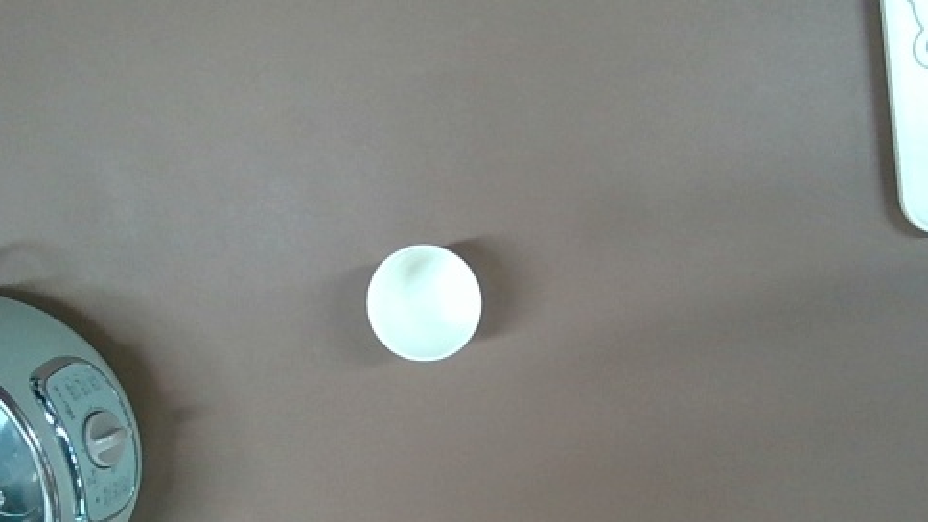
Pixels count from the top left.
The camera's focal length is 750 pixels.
Is the white cup's width bigger than 10 centimetres?
no
Report the depth value at the white cup. (Unit: centimetres)
54.0 centimetres.
